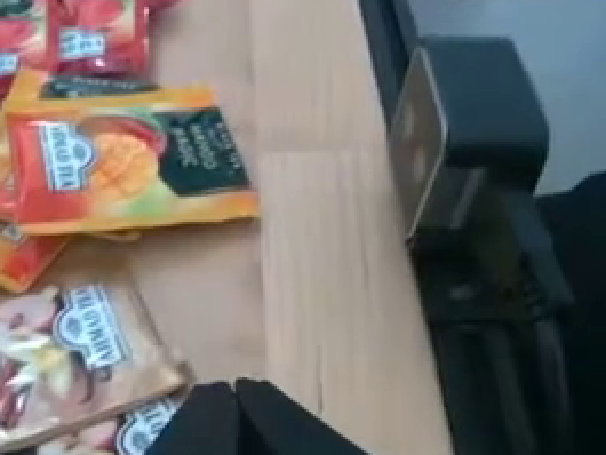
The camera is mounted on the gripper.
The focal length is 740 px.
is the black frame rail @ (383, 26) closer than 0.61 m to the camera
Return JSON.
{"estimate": true}
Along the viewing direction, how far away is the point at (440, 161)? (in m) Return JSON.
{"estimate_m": 0.193}
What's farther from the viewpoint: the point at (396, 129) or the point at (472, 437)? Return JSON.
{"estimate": "point at (396, 129)"}
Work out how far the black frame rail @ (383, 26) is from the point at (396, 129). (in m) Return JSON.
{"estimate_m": 0.093}
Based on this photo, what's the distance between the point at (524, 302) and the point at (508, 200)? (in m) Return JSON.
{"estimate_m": 0.026}
